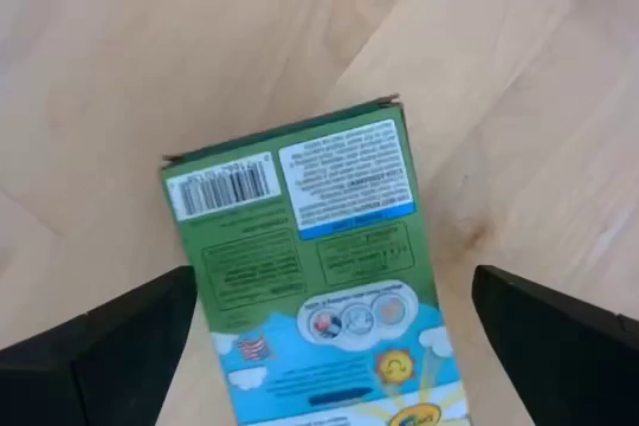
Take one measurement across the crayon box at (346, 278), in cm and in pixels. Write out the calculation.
Actual size ~ 6.7 cm
Endpoints: (205, 309), (429, 260)
Size in pixels = sqrt((429 - 205)**2 + (309 - 260)**2) = 229 px
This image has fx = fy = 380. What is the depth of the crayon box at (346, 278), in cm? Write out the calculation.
Distance = focal length * actual size / size in pixels = 380 * 6.7 / 229 = 11.1 cm
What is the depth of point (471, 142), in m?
0.130
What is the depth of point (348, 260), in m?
0.109
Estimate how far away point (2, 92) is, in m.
0.138
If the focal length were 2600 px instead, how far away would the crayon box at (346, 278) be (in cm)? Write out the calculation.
Distance = focal length * actual size / size in pixels = 2600 * 6.7 / 229 = 76.1 cm
